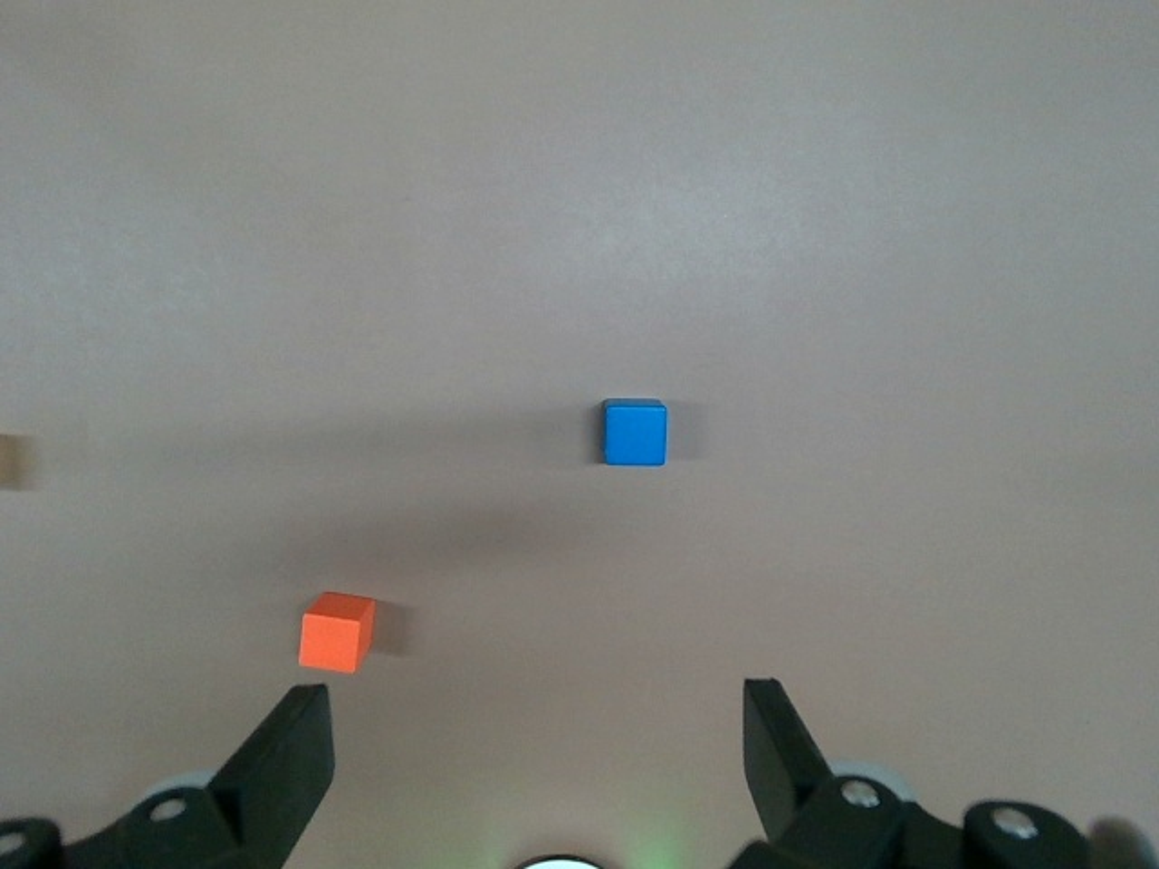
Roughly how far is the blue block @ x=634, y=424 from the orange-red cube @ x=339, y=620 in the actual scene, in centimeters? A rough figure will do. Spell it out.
thirty centimetres
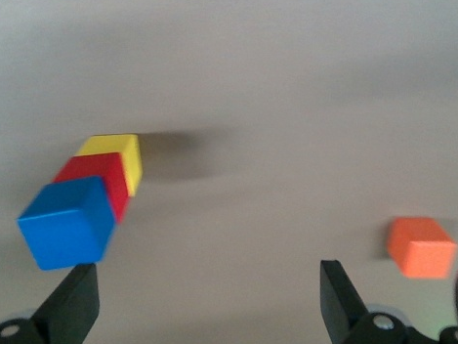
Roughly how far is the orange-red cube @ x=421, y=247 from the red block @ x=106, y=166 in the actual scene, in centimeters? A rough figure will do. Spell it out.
thirty-five centimetres
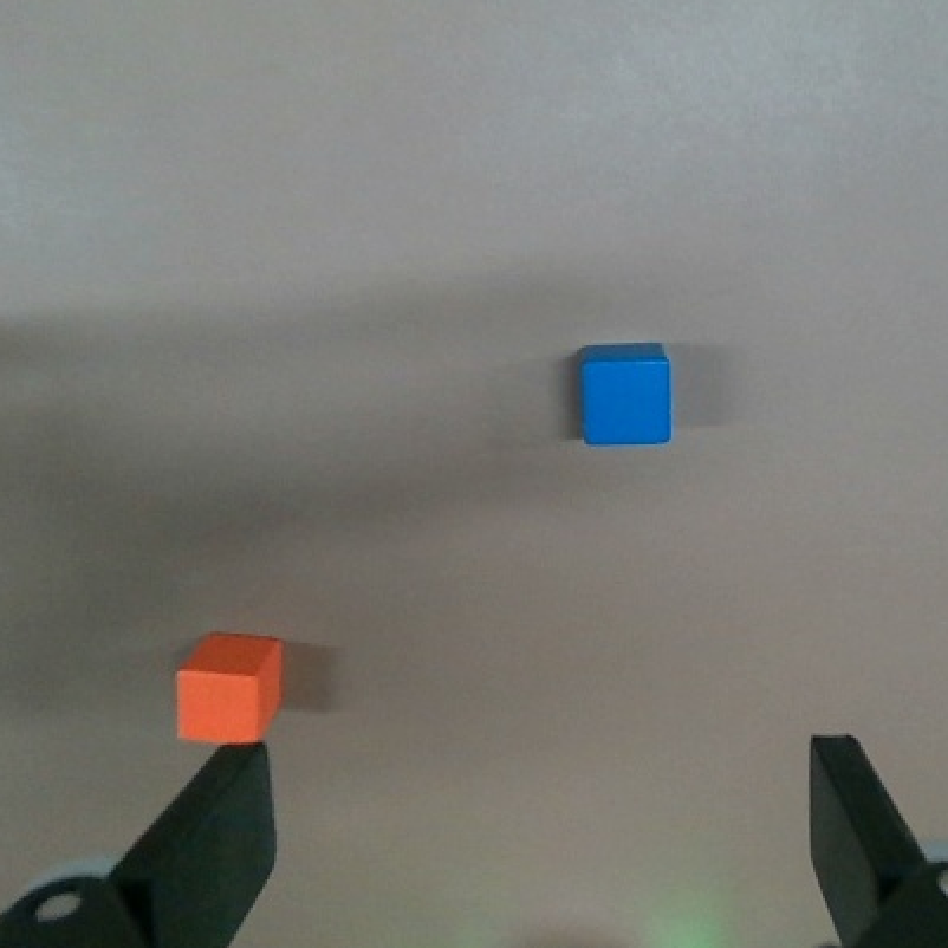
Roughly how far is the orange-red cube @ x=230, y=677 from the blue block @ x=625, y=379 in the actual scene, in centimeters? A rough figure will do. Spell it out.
thirty-one centimetres
